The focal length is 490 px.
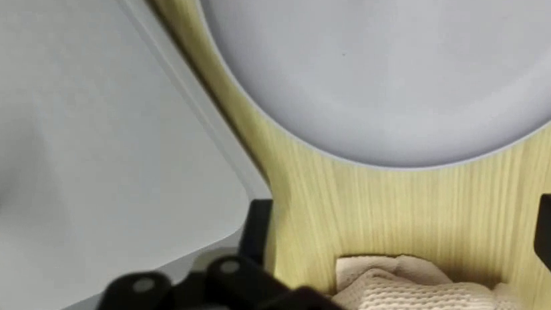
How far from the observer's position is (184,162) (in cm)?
34.1

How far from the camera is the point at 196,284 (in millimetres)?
113

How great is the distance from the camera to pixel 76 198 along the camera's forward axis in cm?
35.7

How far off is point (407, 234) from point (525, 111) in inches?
4.96

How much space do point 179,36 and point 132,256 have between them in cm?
17.7

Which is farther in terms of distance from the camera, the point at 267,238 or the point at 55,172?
the point at 55,172

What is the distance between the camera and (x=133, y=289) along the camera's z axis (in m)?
0.105

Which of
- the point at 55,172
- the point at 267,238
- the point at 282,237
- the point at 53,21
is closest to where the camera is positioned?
the point at 267,238

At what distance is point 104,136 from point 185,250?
0.107 metres

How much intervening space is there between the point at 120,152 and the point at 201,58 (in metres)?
0.088

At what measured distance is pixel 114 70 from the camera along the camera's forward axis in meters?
0.309

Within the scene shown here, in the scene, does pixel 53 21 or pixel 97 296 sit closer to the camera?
pixel 53 21

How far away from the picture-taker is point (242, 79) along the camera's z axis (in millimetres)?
298

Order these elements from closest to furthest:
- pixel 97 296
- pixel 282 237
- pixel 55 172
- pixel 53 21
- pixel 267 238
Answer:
pixel 267 238, pixel 53 21, pixel 55 172, pixel 282 237, pixel 97 296

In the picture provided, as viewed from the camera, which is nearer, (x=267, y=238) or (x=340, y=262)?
(x=267, y=238)

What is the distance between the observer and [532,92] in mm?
304

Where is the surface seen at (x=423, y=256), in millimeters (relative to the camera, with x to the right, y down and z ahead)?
(118, 82, 382)

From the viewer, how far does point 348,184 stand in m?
0.350

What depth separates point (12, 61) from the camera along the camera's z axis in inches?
12.13

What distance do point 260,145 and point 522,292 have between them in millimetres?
260

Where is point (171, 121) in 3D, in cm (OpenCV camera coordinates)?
(-6.7, -2.2, 32.5)

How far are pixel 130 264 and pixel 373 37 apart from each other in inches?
9.86

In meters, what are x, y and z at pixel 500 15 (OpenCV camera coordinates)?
(0.135, -0.084, 0.284)
